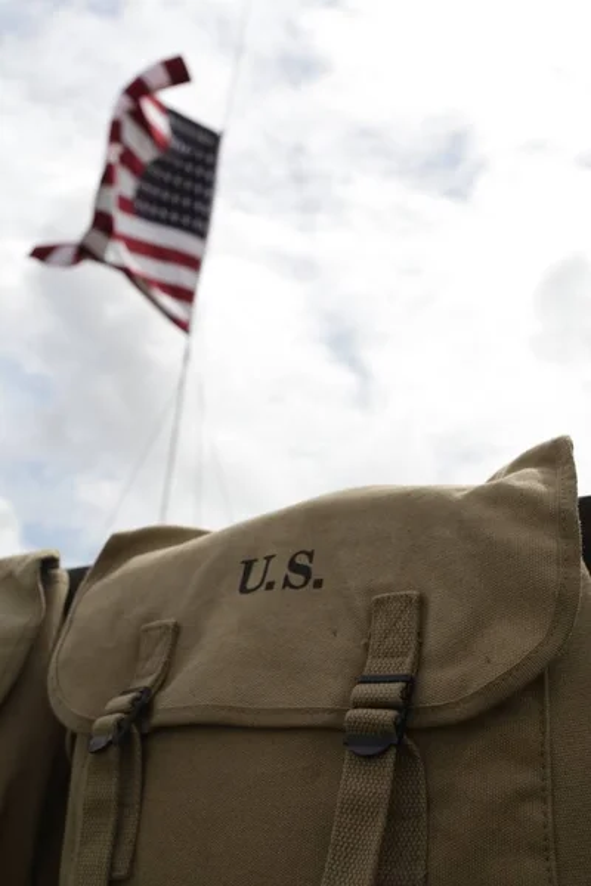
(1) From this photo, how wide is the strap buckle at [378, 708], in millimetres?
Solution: 33
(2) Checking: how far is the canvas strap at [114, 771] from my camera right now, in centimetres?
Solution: 86.9
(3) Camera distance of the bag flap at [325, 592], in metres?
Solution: 0.858
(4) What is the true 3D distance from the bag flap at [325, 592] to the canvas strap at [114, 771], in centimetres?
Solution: 16.3
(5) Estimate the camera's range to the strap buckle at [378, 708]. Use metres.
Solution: 0.813
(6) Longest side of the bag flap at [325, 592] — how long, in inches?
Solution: 12.0
